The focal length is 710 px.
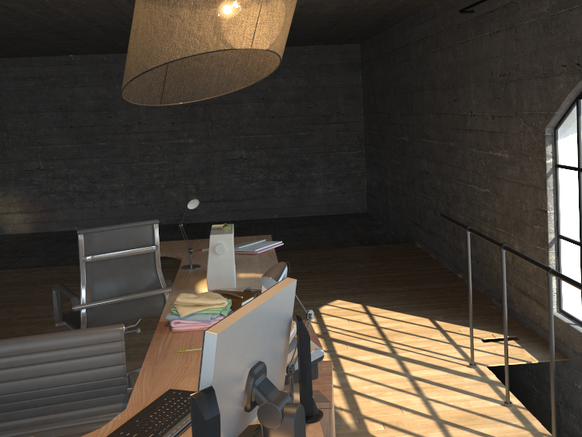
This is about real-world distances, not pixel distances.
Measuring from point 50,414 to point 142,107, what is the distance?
8.43 meters

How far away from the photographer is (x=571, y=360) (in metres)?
4.32

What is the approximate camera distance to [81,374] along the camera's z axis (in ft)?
8.14

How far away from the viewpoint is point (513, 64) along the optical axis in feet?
15.7

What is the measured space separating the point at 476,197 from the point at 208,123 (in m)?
5.70

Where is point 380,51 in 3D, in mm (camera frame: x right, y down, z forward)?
(1178, -2191, 9136)

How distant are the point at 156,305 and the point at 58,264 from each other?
15.7 ft

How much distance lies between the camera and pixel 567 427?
4.47 meters

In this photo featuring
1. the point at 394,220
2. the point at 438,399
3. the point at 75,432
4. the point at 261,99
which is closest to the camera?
the point at 75,432

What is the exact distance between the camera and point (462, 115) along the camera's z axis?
5.95m

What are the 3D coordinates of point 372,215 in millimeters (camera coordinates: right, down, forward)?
(1212, -54, 10572)

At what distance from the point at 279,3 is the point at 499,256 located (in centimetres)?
421

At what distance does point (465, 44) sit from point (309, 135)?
5.14 meters

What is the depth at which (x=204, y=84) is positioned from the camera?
1924mm

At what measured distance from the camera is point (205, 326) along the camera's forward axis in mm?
2796

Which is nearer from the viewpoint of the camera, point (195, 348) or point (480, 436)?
point (195, 348)

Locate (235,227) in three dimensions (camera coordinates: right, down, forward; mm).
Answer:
(-797, 119, 10218)

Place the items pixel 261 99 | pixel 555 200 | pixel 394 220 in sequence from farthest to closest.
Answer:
1. pixel 261 99
2. pixel 394 220
3. pixel 555 200

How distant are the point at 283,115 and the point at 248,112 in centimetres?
53

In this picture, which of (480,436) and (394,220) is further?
(394,220)

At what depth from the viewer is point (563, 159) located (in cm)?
2593

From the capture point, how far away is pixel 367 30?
8.67 metres

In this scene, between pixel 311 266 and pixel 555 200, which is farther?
pixel 311 266
